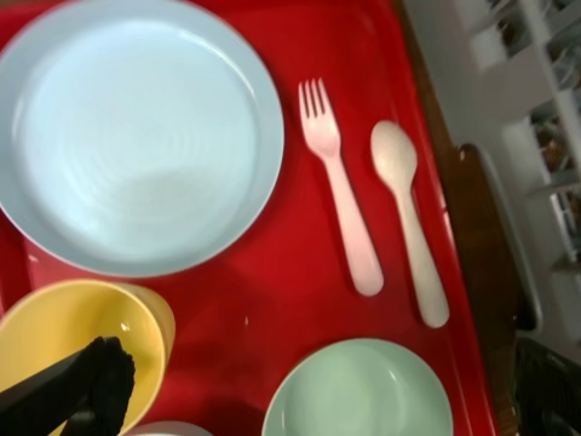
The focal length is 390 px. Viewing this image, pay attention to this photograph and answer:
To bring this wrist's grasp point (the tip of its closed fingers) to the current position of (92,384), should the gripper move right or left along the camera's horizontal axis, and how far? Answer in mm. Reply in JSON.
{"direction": "left", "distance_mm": 47}

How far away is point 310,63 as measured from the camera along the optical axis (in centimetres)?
29.4

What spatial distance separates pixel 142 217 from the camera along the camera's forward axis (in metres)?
0.271

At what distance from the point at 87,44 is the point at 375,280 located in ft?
0.837

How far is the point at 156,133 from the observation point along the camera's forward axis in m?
0.277

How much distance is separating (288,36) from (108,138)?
0.148 m

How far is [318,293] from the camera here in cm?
28.0

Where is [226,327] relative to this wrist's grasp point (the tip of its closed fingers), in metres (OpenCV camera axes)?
(-0.049, 0.041, 0.178)

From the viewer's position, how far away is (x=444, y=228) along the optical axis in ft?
0.928

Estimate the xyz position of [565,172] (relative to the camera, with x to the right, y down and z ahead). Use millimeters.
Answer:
(165, -27, 222)

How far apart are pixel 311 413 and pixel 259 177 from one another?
167mm

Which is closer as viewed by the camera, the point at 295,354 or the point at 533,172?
the point at 533,172

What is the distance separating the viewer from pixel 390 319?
28.3 centimetres

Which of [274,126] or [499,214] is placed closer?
[274,126]

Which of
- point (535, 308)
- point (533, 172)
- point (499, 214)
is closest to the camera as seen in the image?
point (533, 172)

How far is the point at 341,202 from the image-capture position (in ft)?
0.918

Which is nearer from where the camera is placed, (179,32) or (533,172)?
(533,172)

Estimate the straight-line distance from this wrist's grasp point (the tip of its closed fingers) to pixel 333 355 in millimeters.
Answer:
191

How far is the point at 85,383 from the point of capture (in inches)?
3.20

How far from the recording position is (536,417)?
0.261ft

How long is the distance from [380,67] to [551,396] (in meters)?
0.273

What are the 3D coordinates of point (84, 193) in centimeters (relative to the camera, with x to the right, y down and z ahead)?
(-13.6, -1.6, 26.9)

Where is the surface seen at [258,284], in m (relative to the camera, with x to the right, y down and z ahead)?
(-0.022, 0.046, 0.277)

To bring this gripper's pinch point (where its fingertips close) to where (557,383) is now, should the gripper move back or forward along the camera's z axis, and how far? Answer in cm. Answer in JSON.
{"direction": "back", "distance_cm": 2.3}

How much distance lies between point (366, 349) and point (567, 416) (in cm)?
19.9

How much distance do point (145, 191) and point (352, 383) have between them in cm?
19.5

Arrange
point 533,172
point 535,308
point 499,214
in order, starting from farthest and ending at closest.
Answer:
point 499,214, point 535,308, point 533,172
